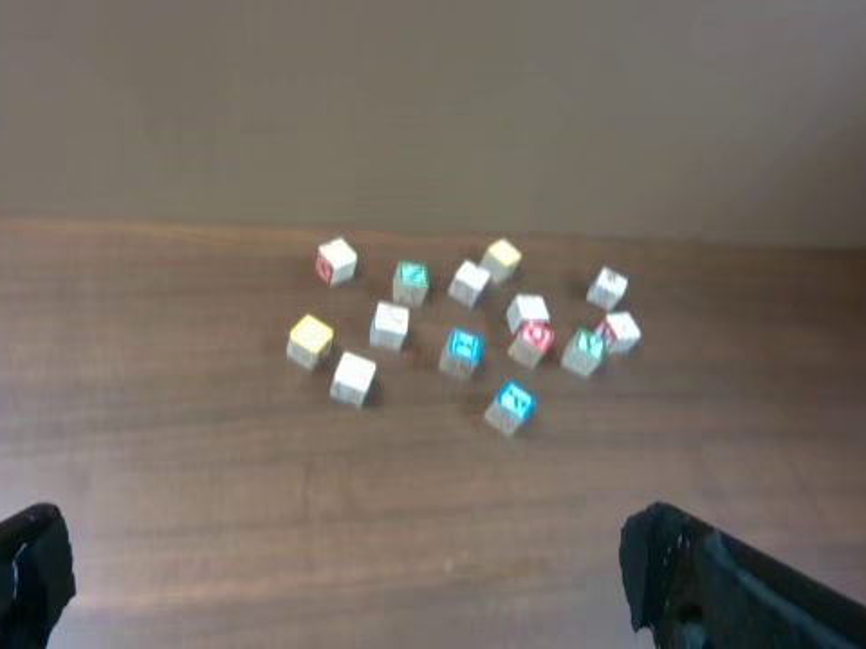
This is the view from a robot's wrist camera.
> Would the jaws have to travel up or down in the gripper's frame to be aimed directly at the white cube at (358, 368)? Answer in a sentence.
You'd move down.
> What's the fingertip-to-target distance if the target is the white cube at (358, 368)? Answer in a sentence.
I'd put it at 40.9 centimeters.
